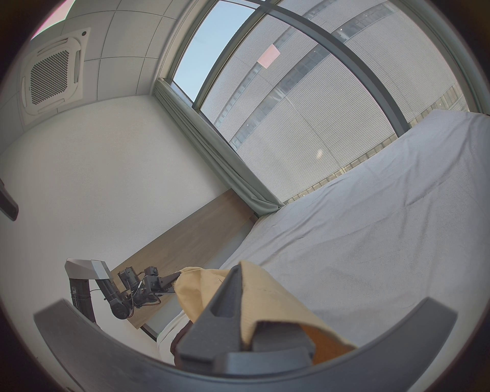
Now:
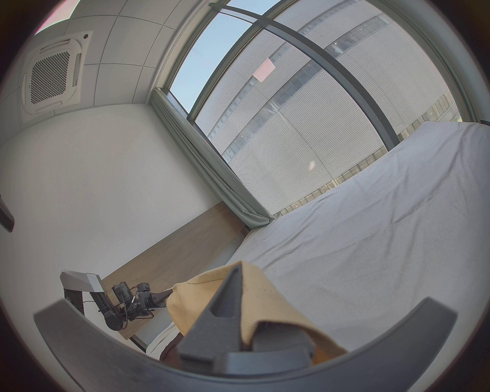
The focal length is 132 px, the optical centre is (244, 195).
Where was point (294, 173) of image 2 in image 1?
[303, 158]
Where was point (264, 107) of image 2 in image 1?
[270, 95]
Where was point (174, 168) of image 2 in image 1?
[181, 157]
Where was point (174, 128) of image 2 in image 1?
[180, 117]
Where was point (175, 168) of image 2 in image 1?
[183, 157]
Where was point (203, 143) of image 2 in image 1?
[210, 130]
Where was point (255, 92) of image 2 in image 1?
[260, 79]
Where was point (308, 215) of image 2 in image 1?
[319, 200]
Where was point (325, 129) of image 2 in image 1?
[334, 113]
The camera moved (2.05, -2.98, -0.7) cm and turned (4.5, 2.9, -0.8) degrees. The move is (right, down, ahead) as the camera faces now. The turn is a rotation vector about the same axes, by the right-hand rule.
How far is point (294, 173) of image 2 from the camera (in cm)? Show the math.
Match in image 1: (303, 158)
Lens distortion: small
Corrected for the turn = (303, 158) rotated by (-4.5, -2.9, 0.8) degrees = (295, 170)
Parallax in y = 170 - 173 = -3 px, too small to triangulate
Estimated depth: about 119.5 cm
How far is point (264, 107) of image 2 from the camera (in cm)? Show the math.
Match in image 1: (270, 95)
Lens distortion: too large to triangulate
Estimated depth: about 111.9 cm
